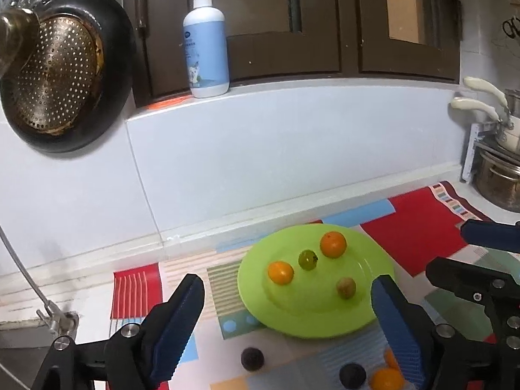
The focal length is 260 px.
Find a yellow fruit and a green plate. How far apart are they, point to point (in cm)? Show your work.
Yellow fruit: pixel (280, 270), depth ≈ 34.6 cm
Green plate: pixel (306, 307), depth ≈ 32.0 cm
Gap in the image plane ≈ 5.5 cm
Depth gap = 34.6 − 32.0 = 2.6 cm
Distance = √(gap in the image plane² + depth gap²) = √(5.5² + 2.6²) = 6.1 cm
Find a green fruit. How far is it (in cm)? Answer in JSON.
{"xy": [308, 259], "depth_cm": 36.4}
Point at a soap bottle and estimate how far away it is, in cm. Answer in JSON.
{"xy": [203, 25], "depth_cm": 27.0}
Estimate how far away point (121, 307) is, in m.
0.311
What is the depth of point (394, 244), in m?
0.414
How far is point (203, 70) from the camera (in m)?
0.307
